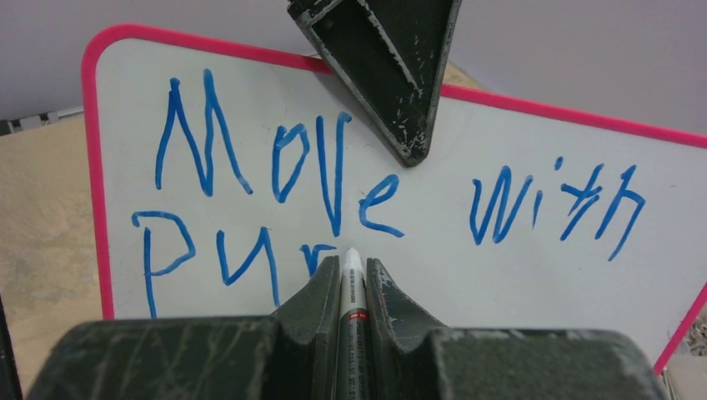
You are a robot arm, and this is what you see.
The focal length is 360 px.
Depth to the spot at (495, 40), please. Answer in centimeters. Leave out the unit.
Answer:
62.5
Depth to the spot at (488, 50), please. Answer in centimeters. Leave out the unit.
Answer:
64.1
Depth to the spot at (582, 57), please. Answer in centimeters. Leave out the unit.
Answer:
52.7
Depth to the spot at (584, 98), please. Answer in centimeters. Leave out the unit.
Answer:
54.7
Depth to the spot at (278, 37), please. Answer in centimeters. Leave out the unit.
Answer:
61.9
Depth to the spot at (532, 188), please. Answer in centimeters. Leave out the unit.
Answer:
18.6
